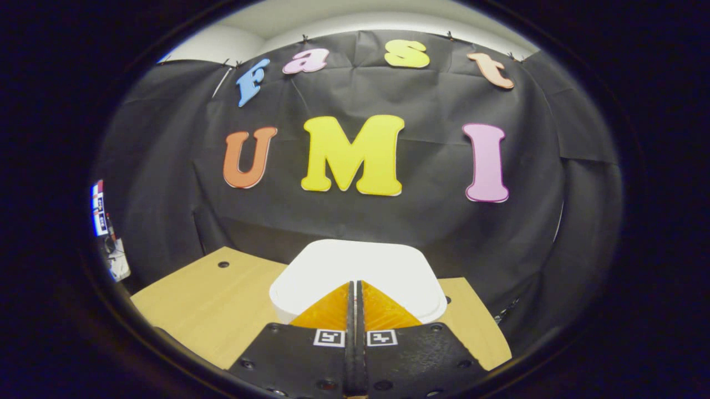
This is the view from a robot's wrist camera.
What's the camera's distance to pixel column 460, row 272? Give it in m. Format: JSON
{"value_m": 0.555}

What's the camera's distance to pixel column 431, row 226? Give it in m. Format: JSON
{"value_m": 0.533}

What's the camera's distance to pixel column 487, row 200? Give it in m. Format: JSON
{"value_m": 0.460}

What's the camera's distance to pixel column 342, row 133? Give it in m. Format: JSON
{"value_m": 0.546}

